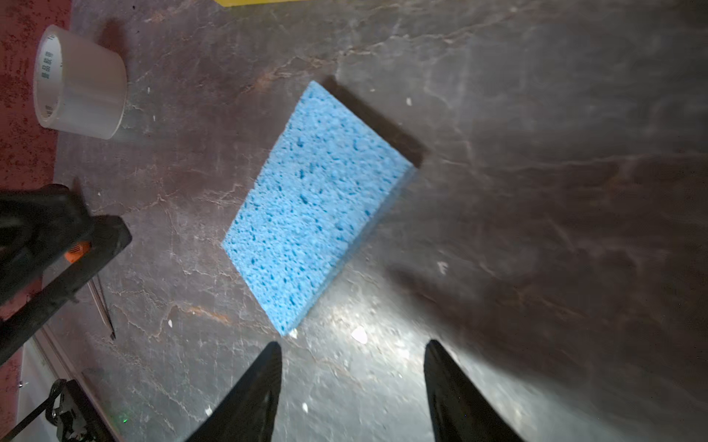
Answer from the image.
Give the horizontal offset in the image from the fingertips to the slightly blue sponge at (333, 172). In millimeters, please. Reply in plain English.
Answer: 7 mm to the left to line up with the slightly blue sponge.
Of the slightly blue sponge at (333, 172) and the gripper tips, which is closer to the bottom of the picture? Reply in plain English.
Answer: The gripper tips are closer to the bottom edge than the slightly blue sponge at (333, 172).
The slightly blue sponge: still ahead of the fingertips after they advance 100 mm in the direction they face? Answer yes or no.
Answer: No.
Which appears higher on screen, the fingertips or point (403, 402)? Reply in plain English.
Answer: In the 2D image, the fingertips appear higher than point (403, 402).
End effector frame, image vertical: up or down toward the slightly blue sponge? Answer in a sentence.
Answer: Camera frame says up.
